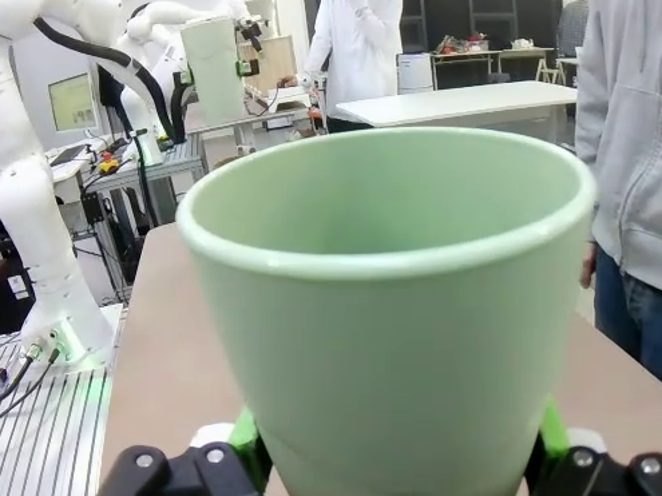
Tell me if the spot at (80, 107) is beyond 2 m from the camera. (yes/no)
Yes
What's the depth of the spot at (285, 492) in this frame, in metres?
0.396 m
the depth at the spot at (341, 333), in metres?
0.062 m
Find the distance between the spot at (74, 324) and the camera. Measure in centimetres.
83.7 cm
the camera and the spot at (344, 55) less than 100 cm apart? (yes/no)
No
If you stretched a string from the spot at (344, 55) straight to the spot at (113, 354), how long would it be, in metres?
1.858 m
